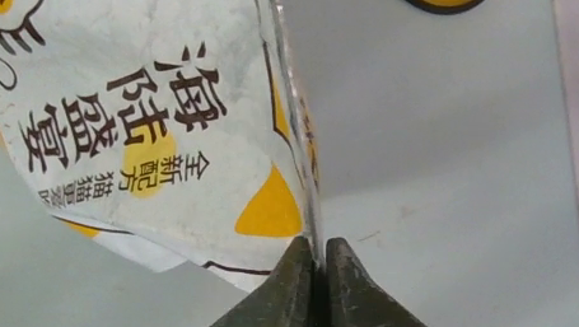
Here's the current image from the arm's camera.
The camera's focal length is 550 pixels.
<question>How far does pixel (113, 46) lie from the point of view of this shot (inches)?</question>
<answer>roughly 6.8 inches</answer>
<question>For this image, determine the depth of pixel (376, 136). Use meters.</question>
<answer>roughly 0.489 meters</answer>
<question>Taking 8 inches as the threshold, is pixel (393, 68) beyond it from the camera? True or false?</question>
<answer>true</answer>
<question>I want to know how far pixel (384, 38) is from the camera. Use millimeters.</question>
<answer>roughly 494 millimeters</answer>
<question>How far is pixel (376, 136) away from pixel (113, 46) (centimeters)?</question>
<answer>roughly 34.3 centimeters</answer>
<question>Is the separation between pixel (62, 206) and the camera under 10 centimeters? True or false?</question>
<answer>false</answer>
